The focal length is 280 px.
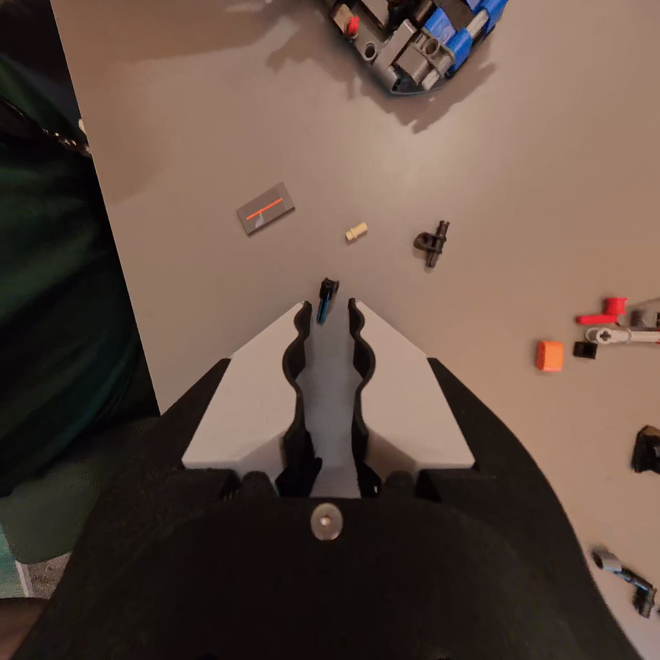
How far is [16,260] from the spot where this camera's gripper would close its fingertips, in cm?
18.8

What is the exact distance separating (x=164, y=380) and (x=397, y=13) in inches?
9.28

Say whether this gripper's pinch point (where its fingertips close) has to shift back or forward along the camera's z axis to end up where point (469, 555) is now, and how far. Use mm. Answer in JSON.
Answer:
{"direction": "back", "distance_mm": 107}

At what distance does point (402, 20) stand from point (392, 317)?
143 millimetres

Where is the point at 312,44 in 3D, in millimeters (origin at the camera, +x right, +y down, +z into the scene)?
(-10, -157, 153)

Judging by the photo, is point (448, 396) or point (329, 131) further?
point (329, 131)

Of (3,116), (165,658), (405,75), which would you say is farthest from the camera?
(3,116)

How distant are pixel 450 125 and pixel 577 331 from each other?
0.411 feet

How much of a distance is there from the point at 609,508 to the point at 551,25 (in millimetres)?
244

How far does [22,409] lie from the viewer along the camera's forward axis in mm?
192

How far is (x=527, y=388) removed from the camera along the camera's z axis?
0.484ft

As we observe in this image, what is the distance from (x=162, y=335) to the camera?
17.9cm

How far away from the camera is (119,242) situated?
180mm

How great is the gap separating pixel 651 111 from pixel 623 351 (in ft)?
0.375

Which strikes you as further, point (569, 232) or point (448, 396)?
point (569, 232)

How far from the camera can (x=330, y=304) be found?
16.2cm

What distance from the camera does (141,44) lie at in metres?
0.168

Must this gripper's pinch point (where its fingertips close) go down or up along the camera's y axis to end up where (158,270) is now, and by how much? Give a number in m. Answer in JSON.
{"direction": "up", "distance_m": 0.023}

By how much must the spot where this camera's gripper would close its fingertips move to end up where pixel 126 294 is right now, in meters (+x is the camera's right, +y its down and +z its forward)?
(-0.167, -0.014, 0.075)

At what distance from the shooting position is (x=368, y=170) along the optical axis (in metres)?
0.153

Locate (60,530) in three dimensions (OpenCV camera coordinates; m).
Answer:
(-0.259, 0.193, 0.266)

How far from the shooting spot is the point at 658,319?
0.132m

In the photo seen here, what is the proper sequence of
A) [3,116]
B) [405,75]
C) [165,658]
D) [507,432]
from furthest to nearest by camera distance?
[3,116] > [405,75] > [507,432] > [165,658]

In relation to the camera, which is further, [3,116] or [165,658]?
[3,116]

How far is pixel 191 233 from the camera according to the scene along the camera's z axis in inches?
6.76

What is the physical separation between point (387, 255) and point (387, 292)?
0.067 feet

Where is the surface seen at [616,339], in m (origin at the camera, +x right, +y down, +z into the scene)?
(0.137, 0.004, 0.132)
